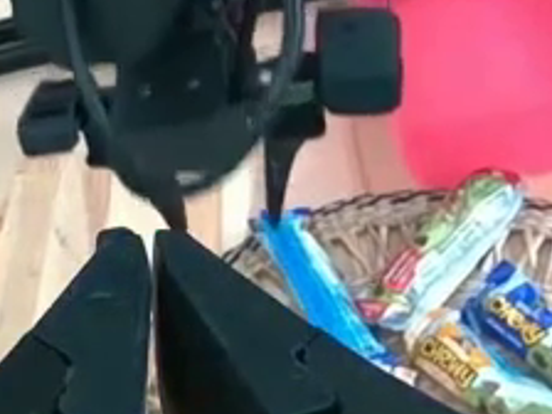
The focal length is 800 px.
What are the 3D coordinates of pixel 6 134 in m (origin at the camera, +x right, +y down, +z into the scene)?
(-0.243, -0.065, 0.694)

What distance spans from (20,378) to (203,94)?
26.6 centimetres

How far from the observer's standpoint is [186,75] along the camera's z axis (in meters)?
0.326

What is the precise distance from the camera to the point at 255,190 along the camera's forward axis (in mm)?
585

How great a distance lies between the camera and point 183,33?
0.331 metres

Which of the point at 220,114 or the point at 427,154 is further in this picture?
the point at 427,154

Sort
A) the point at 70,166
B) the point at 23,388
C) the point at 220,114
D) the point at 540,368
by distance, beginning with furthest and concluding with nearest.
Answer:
the point at 70,166 → the point at 540,368 → the point at 220,114 → the point at 23,388

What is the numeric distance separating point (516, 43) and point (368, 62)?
0.300 metres

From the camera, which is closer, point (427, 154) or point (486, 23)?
point (427, 154)

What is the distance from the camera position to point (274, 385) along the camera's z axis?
6.9cm

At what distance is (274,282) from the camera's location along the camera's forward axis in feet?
1.716

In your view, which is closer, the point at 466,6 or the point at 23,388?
the point at 23,388

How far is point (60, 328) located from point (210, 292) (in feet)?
0.058

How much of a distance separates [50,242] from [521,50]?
14.64 inches

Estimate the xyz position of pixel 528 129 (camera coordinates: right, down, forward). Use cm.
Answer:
(14.4, -4.8, 51.7)

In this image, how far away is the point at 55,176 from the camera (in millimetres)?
639

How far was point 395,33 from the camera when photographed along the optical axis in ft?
1.268

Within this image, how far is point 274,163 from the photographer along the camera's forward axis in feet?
1.350

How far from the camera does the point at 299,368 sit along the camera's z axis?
7.2 cm

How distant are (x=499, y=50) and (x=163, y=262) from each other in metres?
0.577

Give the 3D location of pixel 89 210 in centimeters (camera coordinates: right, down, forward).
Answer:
(-14.2, 0.3, 60.4)

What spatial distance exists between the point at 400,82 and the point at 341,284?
0.535 feet

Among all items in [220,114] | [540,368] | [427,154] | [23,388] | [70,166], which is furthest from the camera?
[70,166]
